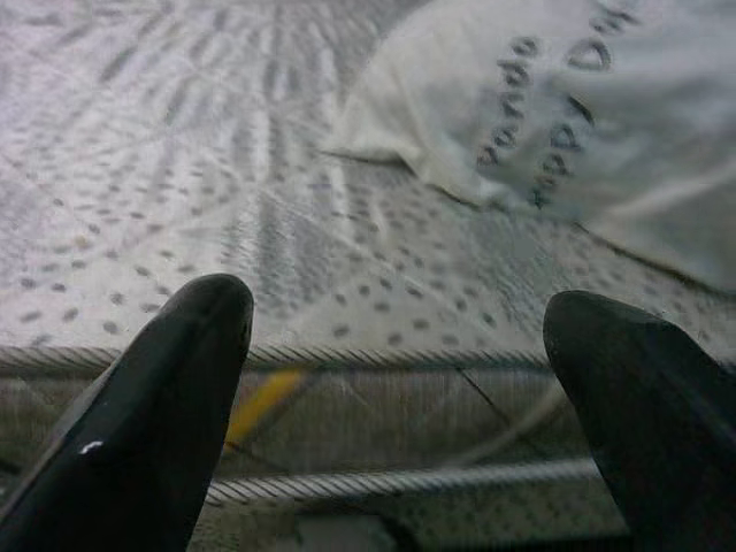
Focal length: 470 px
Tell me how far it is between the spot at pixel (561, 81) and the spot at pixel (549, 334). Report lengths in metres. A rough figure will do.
0.22 metres
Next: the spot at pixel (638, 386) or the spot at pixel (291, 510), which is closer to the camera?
the spot at pixel (638, 386)
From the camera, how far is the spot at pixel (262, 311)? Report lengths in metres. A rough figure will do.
0.23 metres
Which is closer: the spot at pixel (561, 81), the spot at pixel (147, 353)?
the spot at pixel (147, 353)
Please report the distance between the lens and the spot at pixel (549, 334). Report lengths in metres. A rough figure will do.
0.10 metres
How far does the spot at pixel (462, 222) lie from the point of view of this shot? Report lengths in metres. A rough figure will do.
0.31 metres
